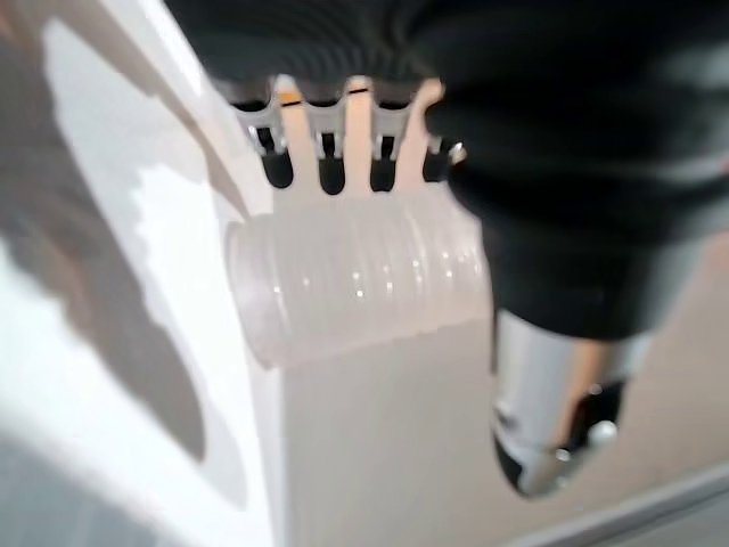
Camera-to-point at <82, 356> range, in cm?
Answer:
9.3
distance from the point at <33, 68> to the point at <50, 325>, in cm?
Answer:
6.8
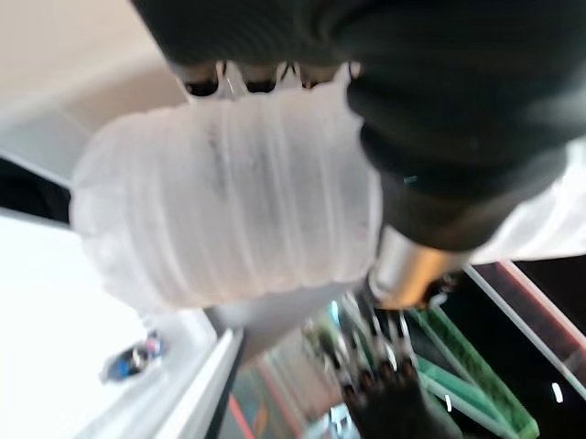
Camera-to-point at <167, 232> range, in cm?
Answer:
8.4
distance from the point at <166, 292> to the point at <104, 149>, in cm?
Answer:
4.8
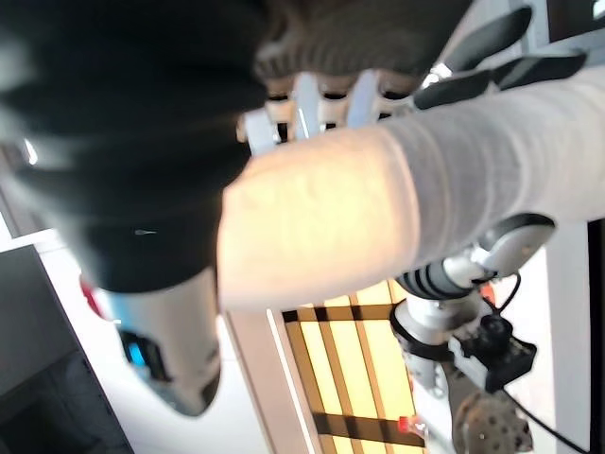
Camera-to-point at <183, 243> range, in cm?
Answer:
6.3
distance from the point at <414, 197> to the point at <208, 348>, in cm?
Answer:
8.0
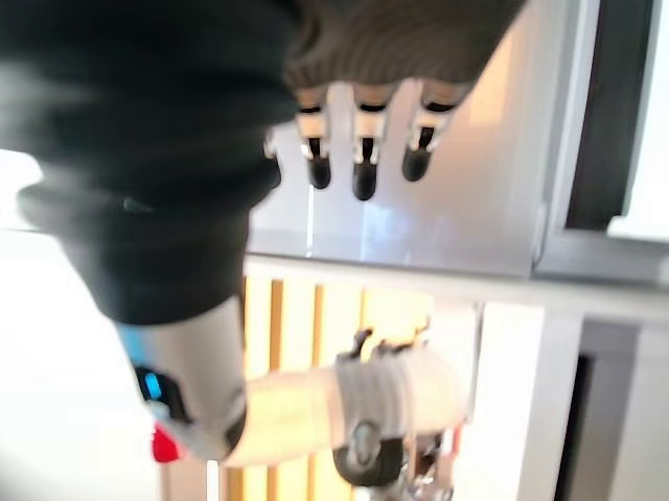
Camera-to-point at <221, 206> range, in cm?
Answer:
6.2
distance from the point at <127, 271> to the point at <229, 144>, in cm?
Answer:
3.2
